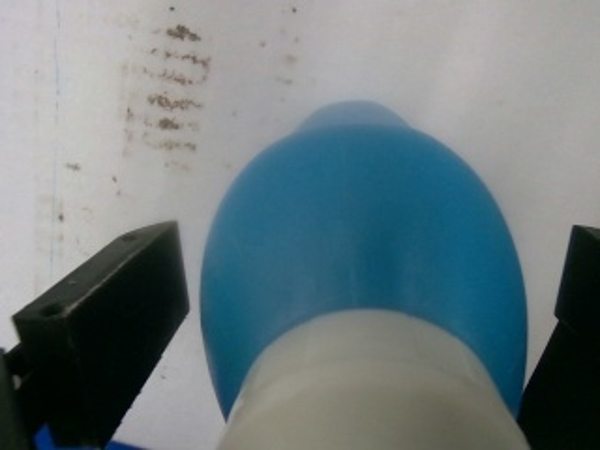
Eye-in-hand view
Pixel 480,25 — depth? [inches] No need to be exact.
7 inches
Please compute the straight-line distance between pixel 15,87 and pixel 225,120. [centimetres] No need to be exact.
11 centimetres
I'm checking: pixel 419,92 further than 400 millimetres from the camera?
No
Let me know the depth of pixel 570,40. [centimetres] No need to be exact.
18 centimetres
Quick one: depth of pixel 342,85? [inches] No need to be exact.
8 inches
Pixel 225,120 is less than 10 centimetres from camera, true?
No
